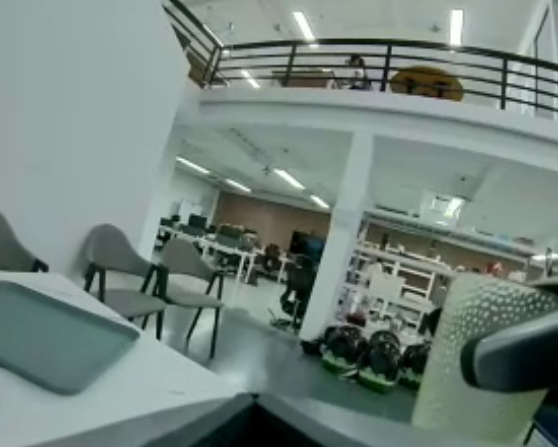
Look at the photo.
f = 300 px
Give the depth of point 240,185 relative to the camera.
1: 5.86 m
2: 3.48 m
1
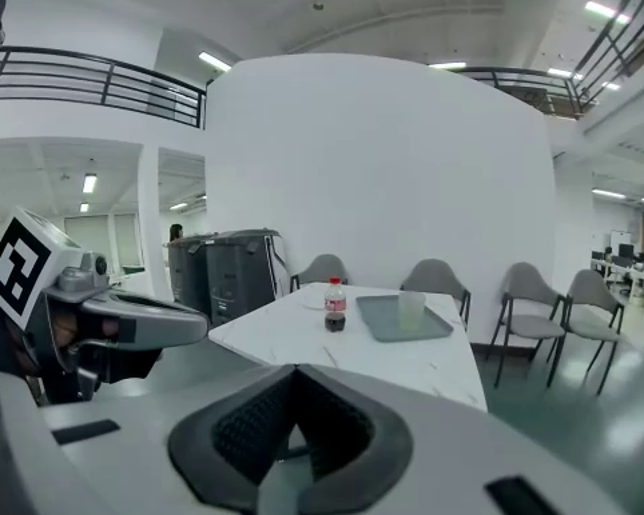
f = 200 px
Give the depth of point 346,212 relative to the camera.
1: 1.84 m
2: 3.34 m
1
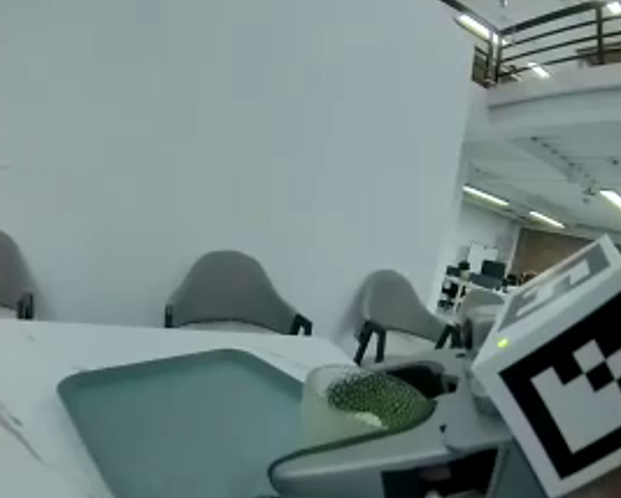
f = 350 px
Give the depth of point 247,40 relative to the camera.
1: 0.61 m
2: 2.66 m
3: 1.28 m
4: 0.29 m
3
